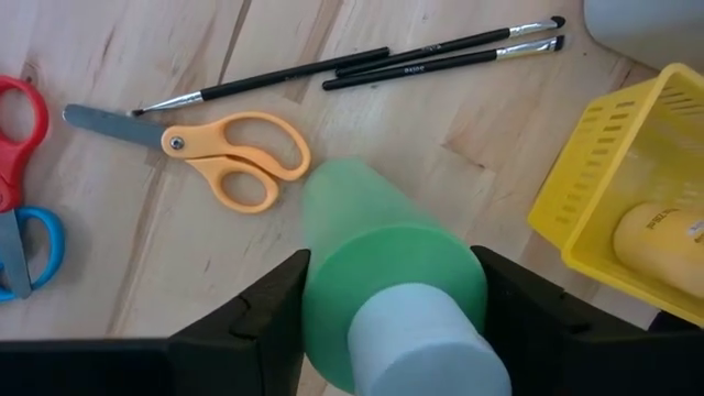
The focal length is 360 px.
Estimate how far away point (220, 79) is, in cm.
19.1
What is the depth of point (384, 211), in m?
0.098
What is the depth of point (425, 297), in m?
0.073
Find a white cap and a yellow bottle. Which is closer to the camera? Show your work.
White cap: pixel (421, 355), depth: about 5.9 cm
Yellow bottle: pixel (658, 235), depth: about 22.1 cm
Compare the depths: 5.9 < 22.1
Answer: white cap
